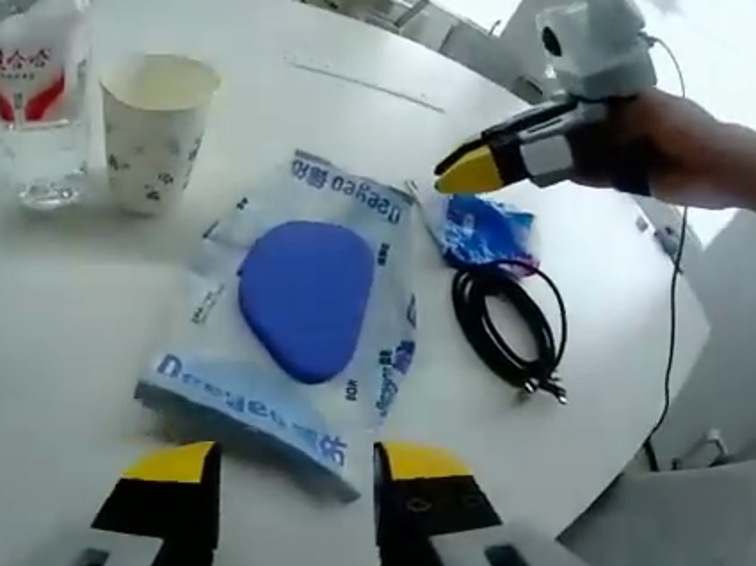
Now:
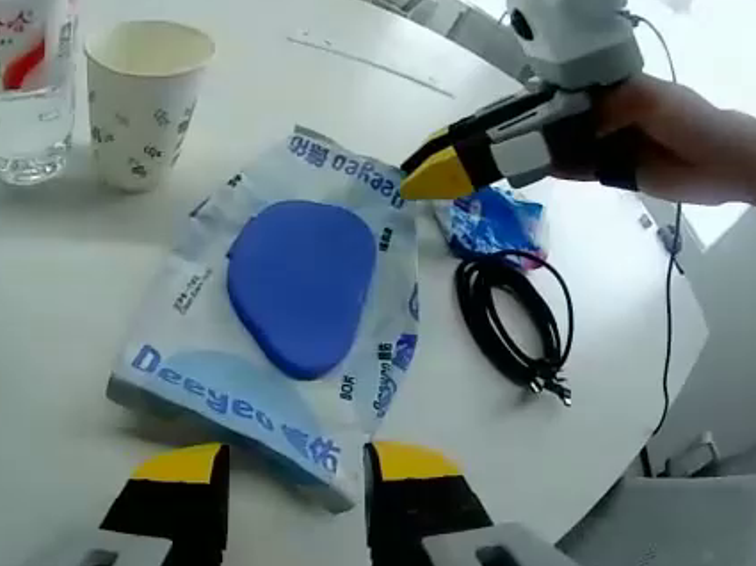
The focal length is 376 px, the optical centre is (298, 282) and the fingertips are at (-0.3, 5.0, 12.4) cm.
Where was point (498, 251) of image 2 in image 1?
[491, 261]
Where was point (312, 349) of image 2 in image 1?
[318, 355]
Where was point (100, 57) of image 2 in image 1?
[116, 92]
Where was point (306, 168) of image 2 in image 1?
[307, 189]
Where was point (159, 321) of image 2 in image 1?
[178, 332]
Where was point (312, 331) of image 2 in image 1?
[318, 340]
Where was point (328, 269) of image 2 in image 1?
[330, 283]
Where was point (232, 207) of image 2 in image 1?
[240, 228]
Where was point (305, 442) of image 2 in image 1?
[315, 439]
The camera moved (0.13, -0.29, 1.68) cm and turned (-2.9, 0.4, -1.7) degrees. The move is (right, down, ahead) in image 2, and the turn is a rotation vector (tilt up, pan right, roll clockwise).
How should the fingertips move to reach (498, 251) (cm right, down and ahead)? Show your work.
Same point in image 1: (491, 261)
Lens distortion: too large to triangulate
Depth ≈ 26.7 cm
Right of the camera ≈ 15.9 cm
Down from the camera ≈ -2.4 cm
Offset = (right, down, depth) − fingertips = (15.9, -2.4, 26.7) − (-0.3, 5.0, 12.4) = (16.2, -7.4, 14.3) cm
Between the fingers? no
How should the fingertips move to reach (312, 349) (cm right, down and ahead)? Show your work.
Same point in image 1: (318, 355)
Lens distortion: small
Without the rotation = (318, 355) rotated by (2.9, -0.4, 1.7) degrees = (313, 336)
Parallax in y = 336 − 349 = -13 px
Pixels from centre = 336 − 282 = 54 px
Depth = (focal length × move down − pixels from centre × move ahead) / parallax = (376 × (-0.29) − 54 × 1.68) / (-13) = (-109.04 − 90.72) / (-13) = -199.76 / (-13) = 15.4 cm
Right of the camera = (x − centre x) × depth / focal length = (312 − 298) × 15.4 / 376 = 0.6 cm
Down from the camera = (y − centre y) × depth / focal length = (349 − 282) × 15.4 / 376 = 2.7 cm
Offset = (right, down, depth) − fingertips = (0.6, 2.7, 15.4) − (-0.3, 5.0, 12.4) = (0.9, -2.3, 3.0) cm
Between the fingers? no
